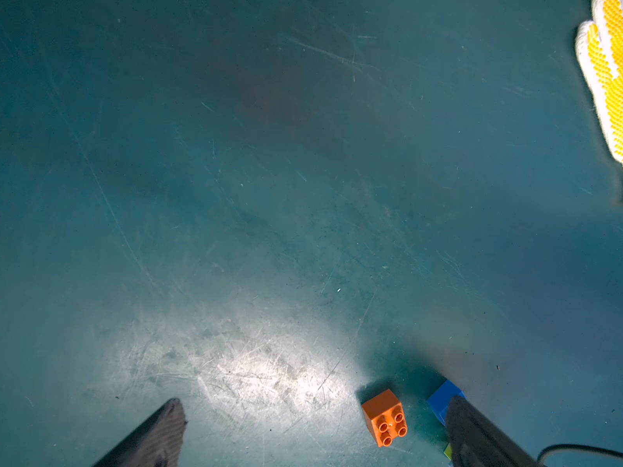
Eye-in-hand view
[INFO] pixel (374, 443) z-depth (cm): 25
[INFO] 3D dist pixel (563, 58) to pixel (217, 200) (cm): 33
[INFO] pixel (420, 423) or pixel (217, 200) in front: pixel (217, 200)
[INFO] sensor-to-pixel (284, 219) distance (cm): 19
[INFO] pixel (563, 58) distance to camera (cm): 24
[INFO] pixel (439, 83) behind pixel (88, 300) (depth) (cm): 5
[INFO] est. distance pixel (374, 443) to pixel (88, 300) (cm): 27
[INFO] pixel (284, 219) → pixel (420, 423) length (cm): 25
